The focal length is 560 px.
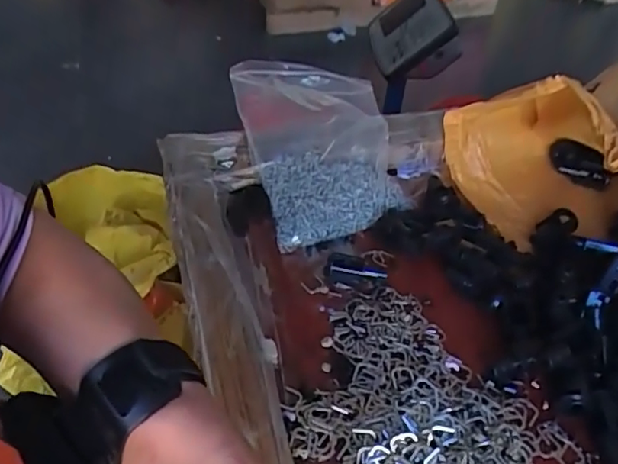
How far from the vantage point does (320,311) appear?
484mm

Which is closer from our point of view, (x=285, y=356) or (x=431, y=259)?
(x=285, y=356)

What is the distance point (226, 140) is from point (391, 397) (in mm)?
355

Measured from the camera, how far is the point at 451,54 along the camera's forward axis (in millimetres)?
1156

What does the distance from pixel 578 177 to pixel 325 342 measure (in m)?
0.395

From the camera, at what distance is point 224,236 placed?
517mm

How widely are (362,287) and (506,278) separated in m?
0.127

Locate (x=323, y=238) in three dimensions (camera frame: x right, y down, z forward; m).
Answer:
(0.014, 0.006, 0.544)

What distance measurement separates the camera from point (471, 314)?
0.481 meters

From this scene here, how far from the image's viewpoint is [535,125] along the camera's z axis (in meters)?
0.648

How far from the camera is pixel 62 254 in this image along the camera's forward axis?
0.954ft

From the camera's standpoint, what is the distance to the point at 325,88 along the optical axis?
69.8 cm

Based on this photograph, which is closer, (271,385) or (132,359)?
(132,359)

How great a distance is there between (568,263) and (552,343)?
76mm

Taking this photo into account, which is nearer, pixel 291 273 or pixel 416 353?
pixel 416 353

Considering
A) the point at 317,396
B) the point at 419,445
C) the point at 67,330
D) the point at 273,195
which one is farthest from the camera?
the point at 273,195

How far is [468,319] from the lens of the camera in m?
0.479

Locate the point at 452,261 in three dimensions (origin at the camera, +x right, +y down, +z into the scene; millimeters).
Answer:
(131, 27, 516)

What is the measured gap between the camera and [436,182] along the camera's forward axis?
0.624 metres

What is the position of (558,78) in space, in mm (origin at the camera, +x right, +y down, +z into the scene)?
(221, -136, 499)

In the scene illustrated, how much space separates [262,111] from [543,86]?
12.34 inches

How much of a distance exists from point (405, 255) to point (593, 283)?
161 millimetres

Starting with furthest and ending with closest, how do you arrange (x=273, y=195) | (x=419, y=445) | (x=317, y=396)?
(x=273, y=195), (x=317, y=396), (x=419, y=445)
